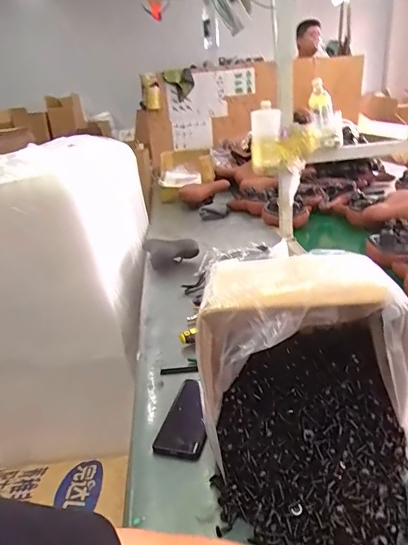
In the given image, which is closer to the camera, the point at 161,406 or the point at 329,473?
the point at 329,473

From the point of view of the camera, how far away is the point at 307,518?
48.9 cm

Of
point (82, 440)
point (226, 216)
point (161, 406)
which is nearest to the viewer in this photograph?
point (161, 406)

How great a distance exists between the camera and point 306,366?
1.976 ft

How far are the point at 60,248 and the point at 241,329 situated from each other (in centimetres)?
95.0

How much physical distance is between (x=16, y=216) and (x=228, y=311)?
81.7 cm

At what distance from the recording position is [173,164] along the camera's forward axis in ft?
8.64

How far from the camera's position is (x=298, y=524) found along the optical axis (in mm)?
485

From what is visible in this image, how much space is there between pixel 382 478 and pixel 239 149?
95.34 inches

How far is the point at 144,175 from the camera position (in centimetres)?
270.7

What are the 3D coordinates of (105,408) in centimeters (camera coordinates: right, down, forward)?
(-31.4, 43.3, 128.6)

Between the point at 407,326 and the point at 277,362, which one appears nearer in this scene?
the point at 407,326

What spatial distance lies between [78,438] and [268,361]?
36.03 inches

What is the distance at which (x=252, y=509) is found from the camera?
0.52 m

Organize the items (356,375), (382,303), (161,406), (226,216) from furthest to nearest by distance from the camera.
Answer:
1. (226,216)
2. (161,406)
3. (356,375)
4. (382,303)

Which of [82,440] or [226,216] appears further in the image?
[226,216]

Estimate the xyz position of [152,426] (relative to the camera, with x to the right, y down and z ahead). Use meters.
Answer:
(-0.083, 0.247, 0.645)

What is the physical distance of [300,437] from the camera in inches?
21.51

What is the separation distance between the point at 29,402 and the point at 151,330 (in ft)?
1.61

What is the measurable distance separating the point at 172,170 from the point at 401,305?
2.35 m

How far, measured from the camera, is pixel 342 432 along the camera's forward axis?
0.54 m

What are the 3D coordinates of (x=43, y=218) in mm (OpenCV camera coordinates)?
(-445, -151, 1115)

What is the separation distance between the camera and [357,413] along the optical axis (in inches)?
21.72
